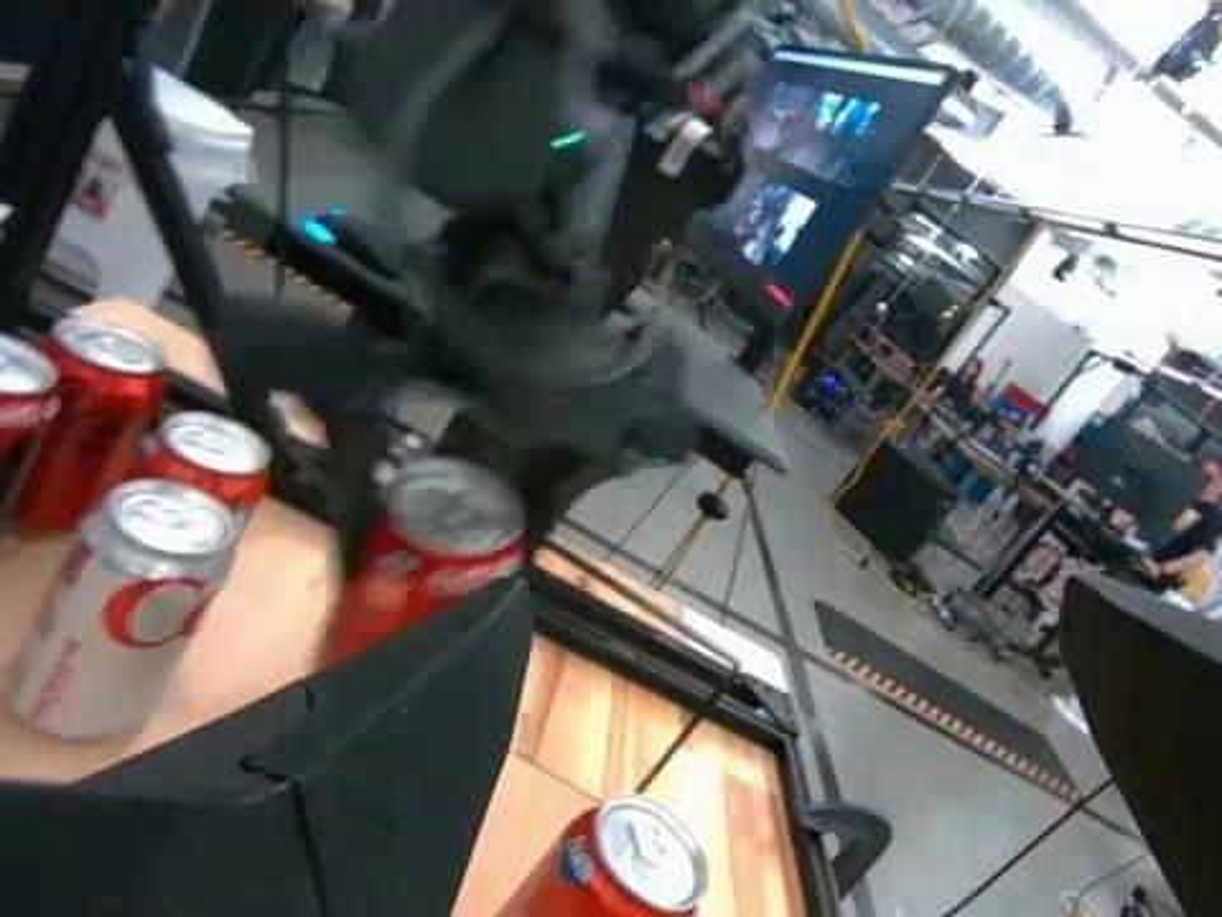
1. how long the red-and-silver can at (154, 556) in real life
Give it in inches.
5.2 in
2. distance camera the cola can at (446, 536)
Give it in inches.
12.5 in
